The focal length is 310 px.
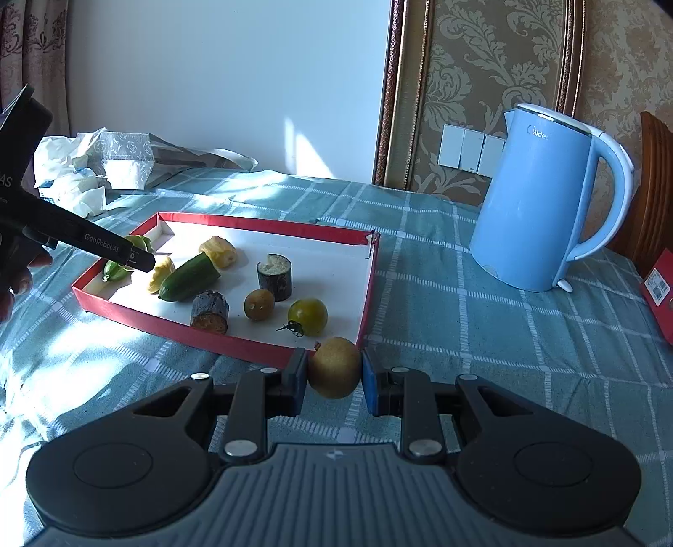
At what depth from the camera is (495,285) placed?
37.1 cm

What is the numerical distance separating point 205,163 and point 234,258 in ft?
1.505

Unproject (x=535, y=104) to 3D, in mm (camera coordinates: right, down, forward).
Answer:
(415, -360, 472)

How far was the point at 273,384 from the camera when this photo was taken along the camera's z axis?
0.310 ft

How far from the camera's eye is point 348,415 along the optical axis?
0.225m

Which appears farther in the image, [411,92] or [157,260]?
[411,92]

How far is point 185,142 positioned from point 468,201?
0.799m

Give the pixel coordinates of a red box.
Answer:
(661, 286)

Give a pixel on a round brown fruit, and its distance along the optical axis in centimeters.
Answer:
[335,365], 12.6 centimeters

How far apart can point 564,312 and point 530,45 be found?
52.5cm

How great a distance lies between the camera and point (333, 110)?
0.665 meters

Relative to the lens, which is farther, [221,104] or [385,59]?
[221,104]

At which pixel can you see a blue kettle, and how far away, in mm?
[543, 198], 312 mm

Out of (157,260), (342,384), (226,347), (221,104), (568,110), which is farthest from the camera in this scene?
(221,104)

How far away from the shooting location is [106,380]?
22.0 centimetres

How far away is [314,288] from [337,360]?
0.693ft

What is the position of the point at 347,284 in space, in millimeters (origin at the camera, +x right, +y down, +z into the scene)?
(16, 5, 344)

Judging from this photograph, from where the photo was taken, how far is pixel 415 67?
498mm

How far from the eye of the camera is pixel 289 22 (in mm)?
550

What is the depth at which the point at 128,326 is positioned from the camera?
0.896ft
